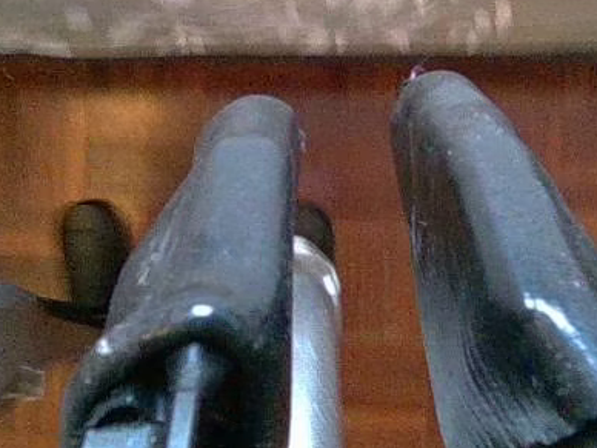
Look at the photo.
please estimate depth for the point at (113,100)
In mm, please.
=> 669 mm.
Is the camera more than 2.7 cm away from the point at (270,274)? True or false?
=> True.
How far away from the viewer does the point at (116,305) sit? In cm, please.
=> 6.8 cm.
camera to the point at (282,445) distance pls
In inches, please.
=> 2.8 in.
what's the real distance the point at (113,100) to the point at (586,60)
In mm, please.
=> 512 mm.
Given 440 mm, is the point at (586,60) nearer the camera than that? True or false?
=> False.
